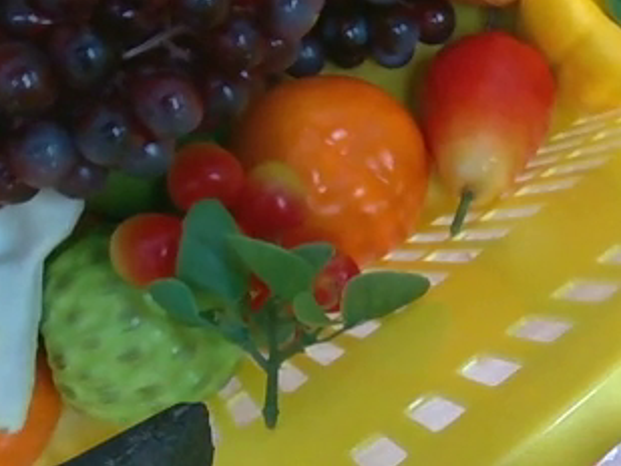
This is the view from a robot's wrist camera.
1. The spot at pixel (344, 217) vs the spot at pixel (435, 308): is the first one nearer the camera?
no
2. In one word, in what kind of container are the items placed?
Basket
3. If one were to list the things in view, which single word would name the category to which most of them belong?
Fruit
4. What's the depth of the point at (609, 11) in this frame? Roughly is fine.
It's roughly 32 cm from the lens.
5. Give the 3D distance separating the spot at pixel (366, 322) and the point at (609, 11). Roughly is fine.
That's roughly 17 cm.
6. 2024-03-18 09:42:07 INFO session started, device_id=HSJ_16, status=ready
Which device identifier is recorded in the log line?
HSJ_16
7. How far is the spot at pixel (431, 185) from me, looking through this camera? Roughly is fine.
Looks like 33 cm.
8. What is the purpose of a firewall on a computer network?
A firewall monitors network traffic and blocks connections that are not permitted by its rules.
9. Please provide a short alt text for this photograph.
Colourful pieces of fruit, including dark grapes, rest in a yellow plastic basket.
